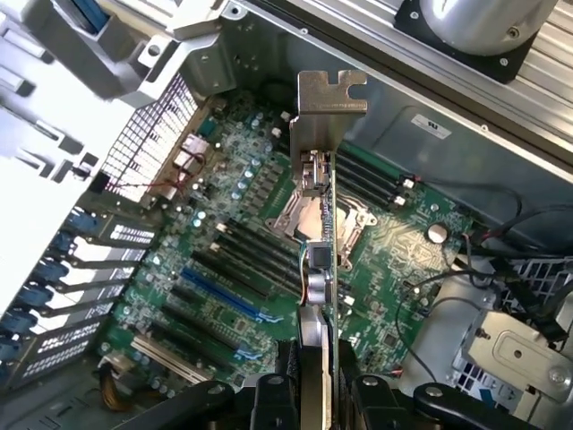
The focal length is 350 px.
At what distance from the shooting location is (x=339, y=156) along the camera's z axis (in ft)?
1.25

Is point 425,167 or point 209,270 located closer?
point 425,167

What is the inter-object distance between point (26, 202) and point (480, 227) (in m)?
0.50

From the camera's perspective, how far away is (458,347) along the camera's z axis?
37.5 centimetres

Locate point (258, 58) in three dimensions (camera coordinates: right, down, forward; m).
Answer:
(-0.025, -0.144, 0.314)

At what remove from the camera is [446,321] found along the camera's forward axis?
37.6 centimetres

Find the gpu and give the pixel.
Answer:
(320, 268)

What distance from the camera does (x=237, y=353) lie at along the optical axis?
0.35m

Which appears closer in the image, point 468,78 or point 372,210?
point 372,210

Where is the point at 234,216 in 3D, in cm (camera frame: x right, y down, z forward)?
(-5.5, -0.3, 37.4)

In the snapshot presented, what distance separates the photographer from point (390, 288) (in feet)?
1.21

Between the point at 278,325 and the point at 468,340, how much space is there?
17.5 cm

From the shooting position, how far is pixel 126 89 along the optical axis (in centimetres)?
40.5

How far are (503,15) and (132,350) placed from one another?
1.710ft

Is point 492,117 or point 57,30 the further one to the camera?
point 57,30

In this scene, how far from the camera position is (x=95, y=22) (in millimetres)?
365

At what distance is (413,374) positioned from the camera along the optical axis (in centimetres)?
36.9

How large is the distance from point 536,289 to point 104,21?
1.692ft
